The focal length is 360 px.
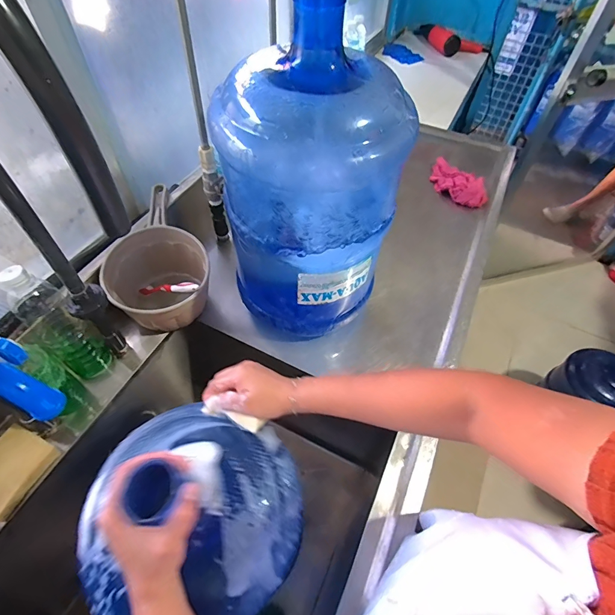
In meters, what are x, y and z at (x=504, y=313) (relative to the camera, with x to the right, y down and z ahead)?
(0.951, 0.028, 1.749)

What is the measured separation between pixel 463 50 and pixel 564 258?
1.22 m

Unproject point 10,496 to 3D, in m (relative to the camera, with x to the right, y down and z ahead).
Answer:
(-0.388, 0.247, 0.474)

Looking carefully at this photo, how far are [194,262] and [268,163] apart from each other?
35.5cm

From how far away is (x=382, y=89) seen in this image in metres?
0.40

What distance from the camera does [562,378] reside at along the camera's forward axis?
121.2cm

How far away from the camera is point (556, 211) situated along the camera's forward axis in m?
2.14

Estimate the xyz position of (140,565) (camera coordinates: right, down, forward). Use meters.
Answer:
(-0.147, 0.226, 0.318)

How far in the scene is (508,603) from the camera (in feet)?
0.69

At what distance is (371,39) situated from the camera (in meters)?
1.49

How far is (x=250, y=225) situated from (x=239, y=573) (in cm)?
39.0

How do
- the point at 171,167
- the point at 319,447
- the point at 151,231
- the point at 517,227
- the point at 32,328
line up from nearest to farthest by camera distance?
the point at 32,328
the point at 151,231
the point at 171,167
the point at 319,447
the point at 517,227

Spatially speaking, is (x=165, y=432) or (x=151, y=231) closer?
(x=165, y=432)

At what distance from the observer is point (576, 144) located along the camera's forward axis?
2.22m

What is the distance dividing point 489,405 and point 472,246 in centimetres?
53.6

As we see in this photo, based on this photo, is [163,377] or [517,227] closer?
[163,377]

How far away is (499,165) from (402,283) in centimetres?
48.8

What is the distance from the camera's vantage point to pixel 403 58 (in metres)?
1.44

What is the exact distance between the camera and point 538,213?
206.0cm

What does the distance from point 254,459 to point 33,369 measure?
0.984 ft

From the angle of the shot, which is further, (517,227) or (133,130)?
(517,227)

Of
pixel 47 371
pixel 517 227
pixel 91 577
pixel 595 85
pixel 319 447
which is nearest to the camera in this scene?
pixel 91 577

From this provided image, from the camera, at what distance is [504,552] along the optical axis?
245mm
